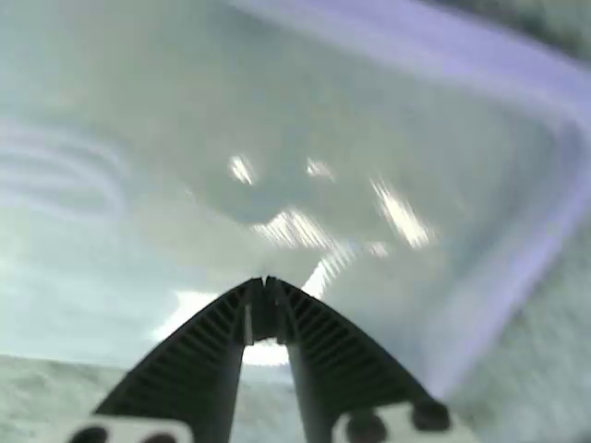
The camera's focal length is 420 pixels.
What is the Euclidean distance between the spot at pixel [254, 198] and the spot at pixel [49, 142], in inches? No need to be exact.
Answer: 3 inches
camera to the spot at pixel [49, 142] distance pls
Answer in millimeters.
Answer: 133 millimeters
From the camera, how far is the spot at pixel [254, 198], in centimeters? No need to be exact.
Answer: 15 centimeters
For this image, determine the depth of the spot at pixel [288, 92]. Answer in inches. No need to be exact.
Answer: 5 inches
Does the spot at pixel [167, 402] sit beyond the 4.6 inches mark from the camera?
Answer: No
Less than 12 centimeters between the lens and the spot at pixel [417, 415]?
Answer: Yes
